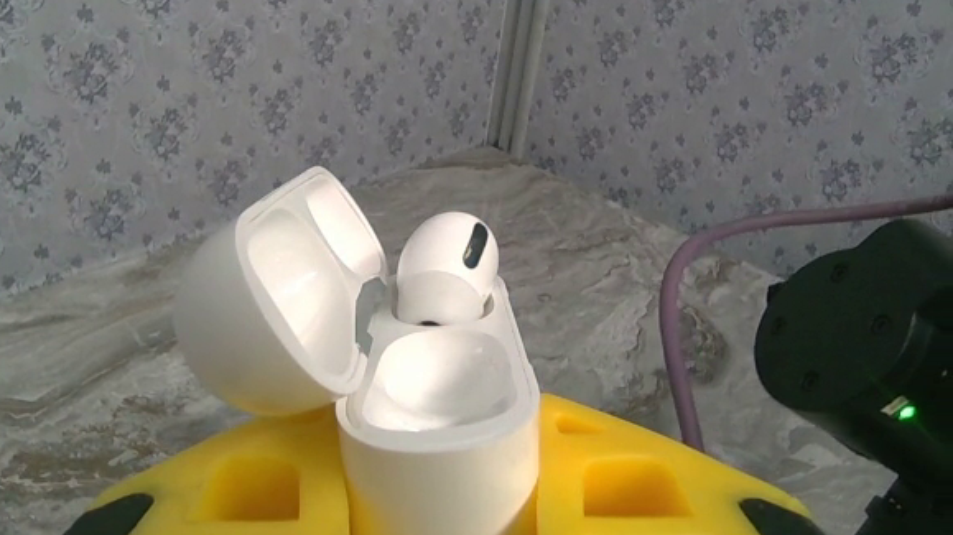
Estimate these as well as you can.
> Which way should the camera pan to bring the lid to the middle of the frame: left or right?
Left
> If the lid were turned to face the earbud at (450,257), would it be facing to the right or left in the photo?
Right
